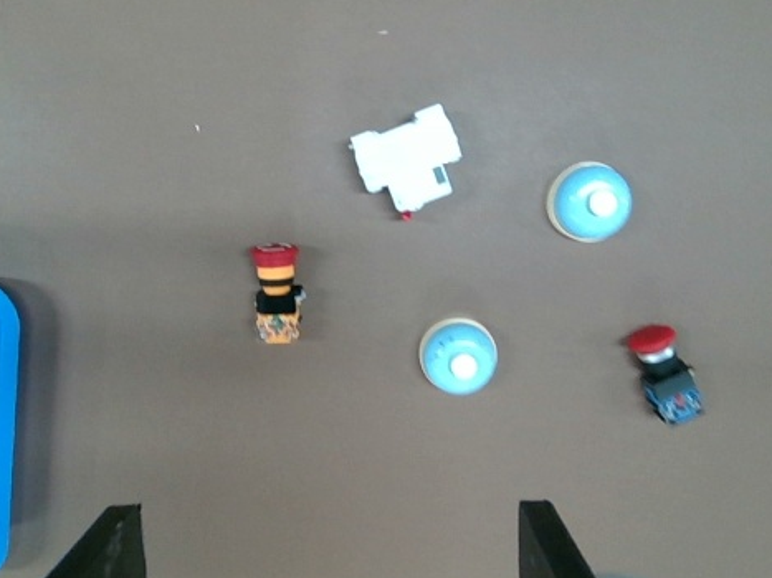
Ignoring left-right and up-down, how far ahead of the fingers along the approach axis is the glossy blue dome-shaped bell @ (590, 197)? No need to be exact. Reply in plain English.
Depth-wise, along the approach, the glossy blue dome-shaped bell @ (590, 197) lies in front of the fingers by 34 centimetres.

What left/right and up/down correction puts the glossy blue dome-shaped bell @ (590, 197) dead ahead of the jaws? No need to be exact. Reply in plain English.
To point right at the glossy blue dome-shaped bell @ (590, 197), I need to shift 18 centimetres to the right and 9 centimetres up.

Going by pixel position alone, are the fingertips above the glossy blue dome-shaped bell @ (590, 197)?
No.

